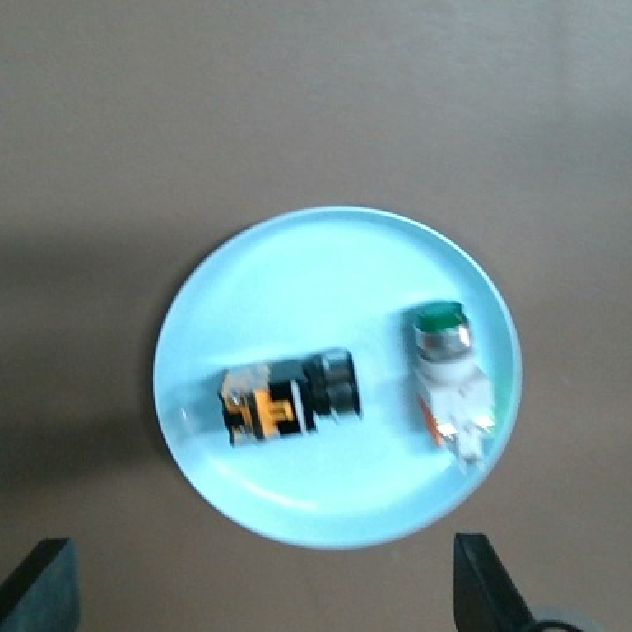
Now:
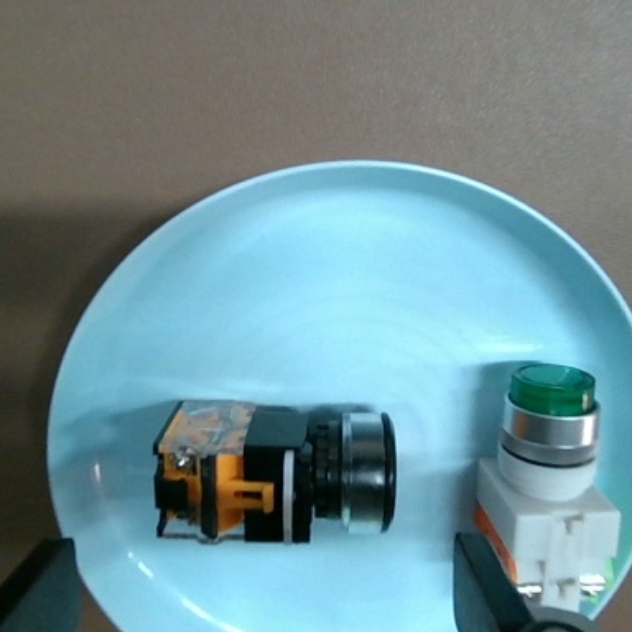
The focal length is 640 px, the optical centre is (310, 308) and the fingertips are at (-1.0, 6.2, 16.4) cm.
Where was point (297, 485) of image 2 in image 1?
[303, 400]
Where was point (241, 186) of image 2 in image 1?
[242, 235]
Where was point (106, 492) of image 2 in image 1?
[193, 427]
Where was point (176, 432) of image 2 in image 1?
[229, 384]
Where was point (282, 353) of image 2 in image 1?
[281, 326]
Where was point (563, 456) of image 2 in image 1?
[454, 353]
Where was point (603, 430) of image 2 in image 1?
[481, 334]
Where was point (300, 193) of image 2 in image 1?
[277, 230]
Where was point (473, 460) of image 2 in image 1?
[408, 367]
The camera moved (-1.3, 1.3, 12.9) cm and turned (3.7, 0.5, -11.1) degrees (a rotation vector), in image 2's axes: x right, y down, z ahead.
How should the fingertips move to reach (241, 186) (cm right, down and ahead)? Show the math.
Match in image 1: (242, 235)
Lens distortion: small
Without the rotation = (242, 235) rotated by (-3.7, -0.5, 11.1) degrees = (248, 264)
Parallax in y = 264 - 186 = 78 px
Pixels from centre = 264 - 308 = -44 px
Depth = (focal length * move down - pixels from centre * move ahead) / parallax = (640 * 1.3 - (-44) * 12.9) / 78 = (832 - (-567.6)) / 78 = 1399.6 / 78 = 17.9 cm
Right of the camera = (x - centre x) * depth / focal length = (241 - 310) * 17.9 / 640 = -1.9 cm
Down from the camera = (y - centre y) * depth / focal length = (186 - 308) * 17.9 / 640 = -3.4 cm
From the fingertips = (right, down, depth) - fingertips = (-1.9, -3.4, 17.9) - (-1.0, 6.2, 16.4) = (-0.9, -9.6, 1.5) cm
Between the fingers? no
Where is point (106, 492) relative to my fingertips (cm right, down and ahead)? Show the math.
Match in image 1: (193, 427)
Lens distortion: small
Without the rotation = (193, 427) rotated by (-3.7, -0.5, 11.1) degrees = (161, 444)
Parallax in x = 161 - 106 = 55 px
Pixels from centre = 161 - 310 = -149 px
Depth = (focal length * move right - pixels from centre * move ahead) / parallax = (640 * (-1.3) - (-149) * 12.9) / 55 = (-832 - (-1922.1)) / 55 = 1090.1 / 55 = 19.8 cm
Right of the camera = (x - centre x) * depth / focal length = (106 - 310) * 19.8 / 640 = -6.3 cm
Down from the camera = (y - centre y) * depth / focal length = (492 - 308) * 19.8 / 640 = 5.7 cm
From the fingertips = (right, down, depth) - fingertips = (-6.3, 5.7, 19.8) - (-1.0, 6.2, 16.4) = (-5.3, -0.5, 3.4) cm
Between the fingers? no
